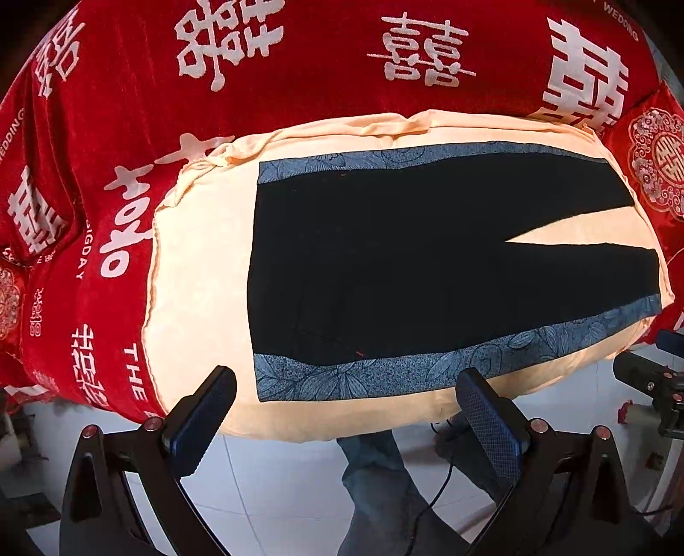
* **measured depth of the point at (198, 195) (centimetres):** 34.8
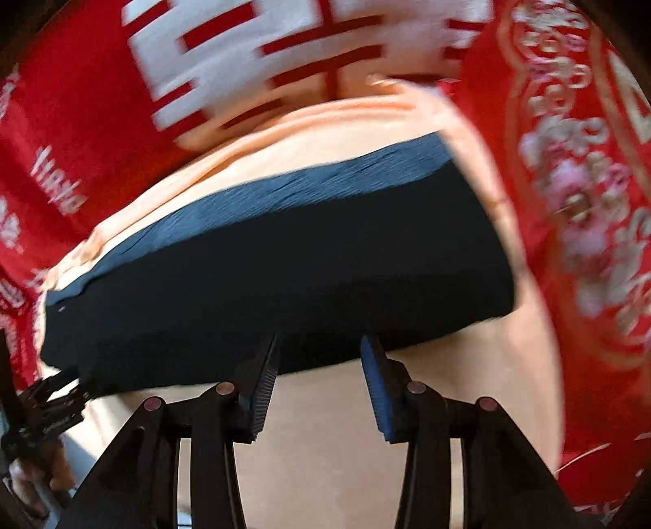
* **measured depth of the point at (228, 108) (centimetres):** 18.5
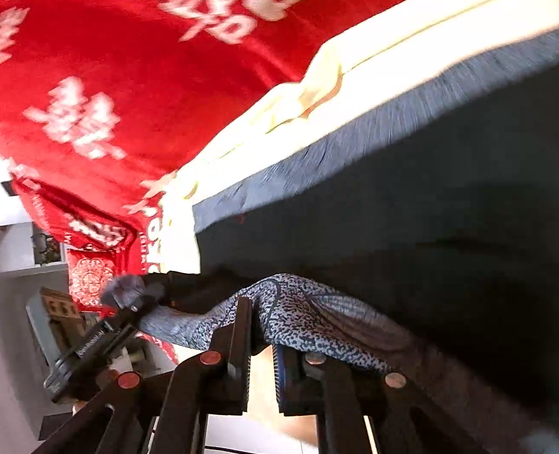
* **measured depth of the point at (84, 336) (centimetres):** 16.1
